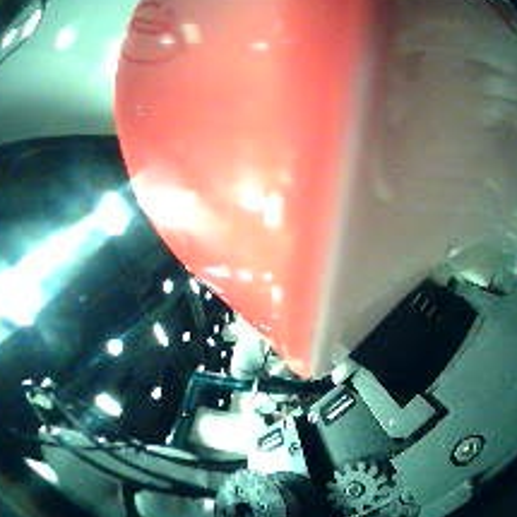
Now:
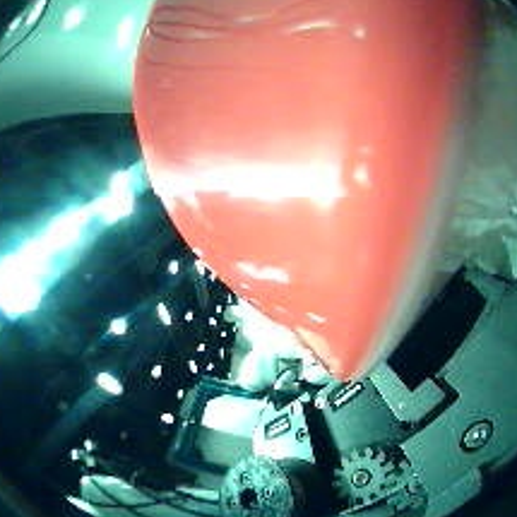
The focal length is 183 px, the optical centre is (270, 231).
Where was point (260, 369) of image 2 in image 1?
[248, 350]
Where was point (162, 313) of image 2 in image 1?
[159, 333]
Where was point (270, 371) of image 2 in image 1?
[257, 352]
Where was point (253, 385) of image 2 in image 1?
[242, 369]
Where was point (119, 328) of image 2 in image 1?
[116, 348]
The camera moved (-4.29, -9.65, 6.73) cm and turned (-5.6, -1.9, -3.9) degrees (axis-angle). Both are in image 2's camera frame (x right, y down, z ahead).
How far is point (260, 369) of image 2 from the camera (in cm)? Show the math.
Match in image 1: (248, 350)
Lens distortion: too large to triangulate
Depth ≈ 44.8 cm
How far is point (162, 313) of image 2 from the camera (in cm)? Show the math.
Match in image 1: (159, 333)
Lens distortion: too large to triangulate
Depth ≈ 341.4 cm
